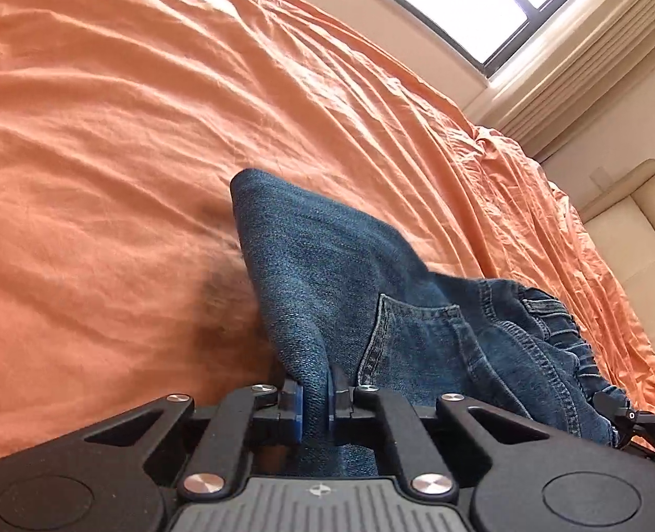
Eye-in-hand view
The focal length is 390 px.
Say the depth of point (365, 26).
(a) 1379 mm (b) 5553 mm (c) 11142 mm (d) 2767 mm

a

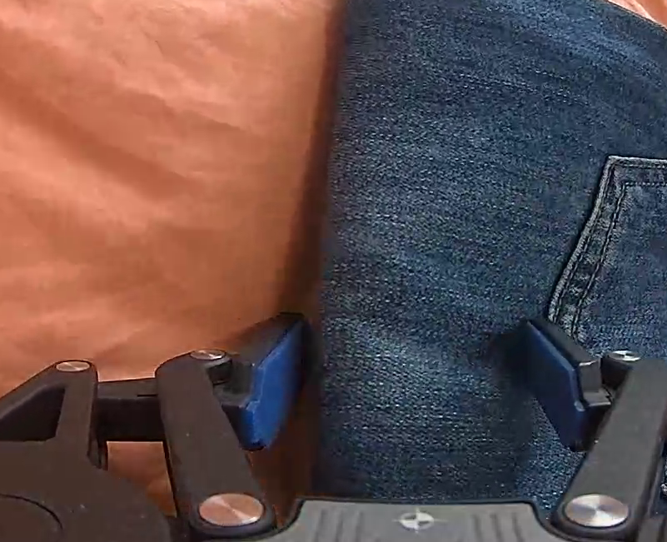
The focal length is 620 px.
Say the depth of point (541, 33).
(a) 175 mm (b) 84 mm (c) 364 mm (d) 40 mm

a

